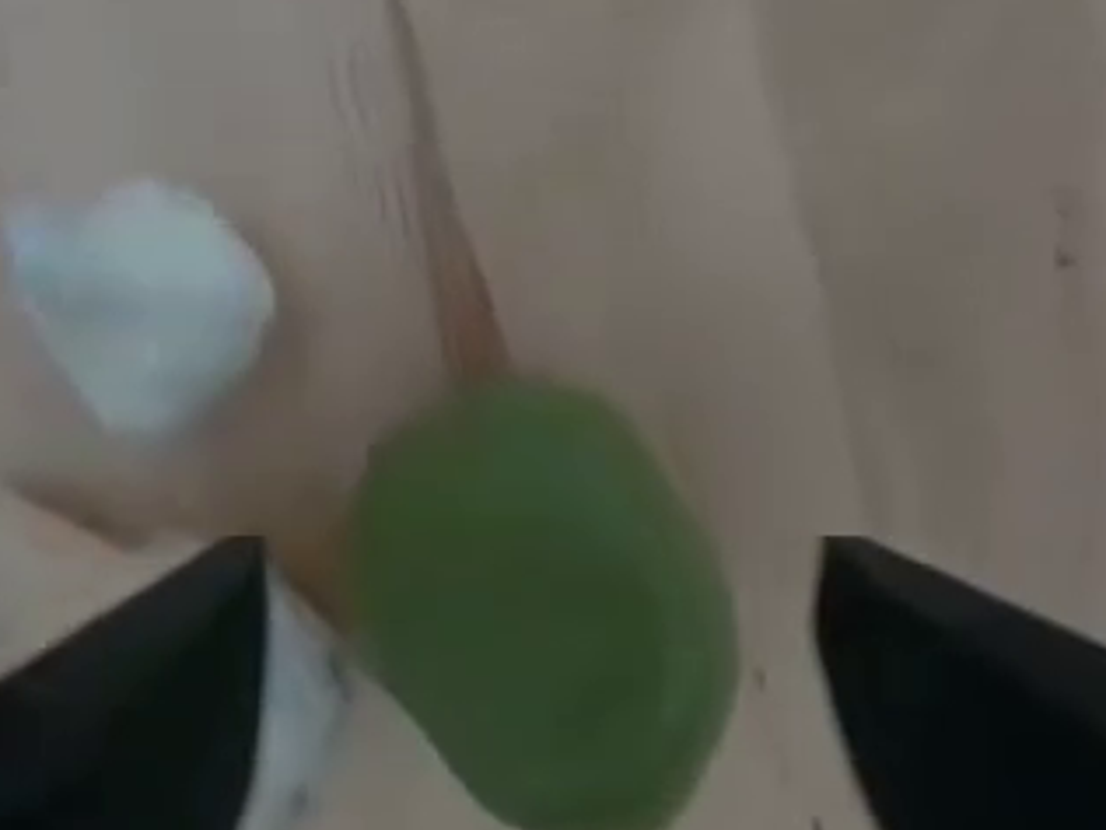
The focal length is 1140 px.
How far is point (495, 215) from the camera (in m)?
0.161
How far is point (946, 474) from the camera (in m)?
0.161
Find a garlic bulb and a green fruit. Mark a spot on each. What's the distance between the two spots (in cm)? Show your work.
Garlic bulb: pixel (141, 295), depth ~ 14.5 cm
Green fruit: pixel (547, 611), depth ~ 13.2 cm
Gap in the image plane ~ 6.3 cm
Depth gap = 14.5 - 13.2 = 1.3 cm
Distance = sqrt(gap in the image plane**2 + depth gap**2) = sqrt(6.3**2 + 1.3**2) = 6.4 cm
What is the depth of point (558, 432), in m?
0.139
